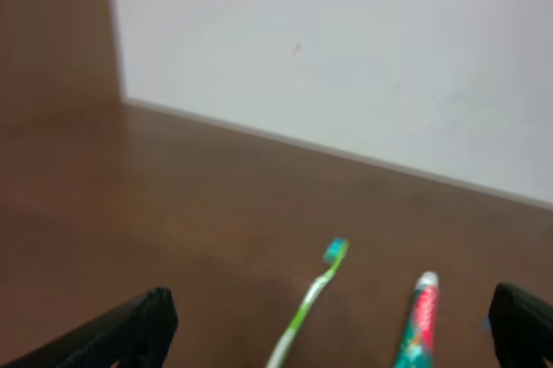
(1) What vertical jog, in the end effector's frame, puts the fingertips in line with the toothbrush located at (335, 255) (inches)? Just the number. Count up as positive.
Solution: -6.9
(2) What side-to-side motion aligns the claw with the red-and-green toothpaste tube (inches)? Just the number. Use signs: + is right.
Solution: +3.1
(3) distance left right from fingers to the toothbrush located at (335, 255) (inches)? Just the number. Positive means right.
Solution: +0.4
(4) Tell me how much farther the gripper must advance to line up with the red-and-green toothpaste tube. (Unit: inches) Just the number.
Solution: 4.9
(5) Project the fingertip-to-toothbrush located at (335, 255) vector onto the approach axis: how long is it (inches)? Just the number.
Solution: 9.7
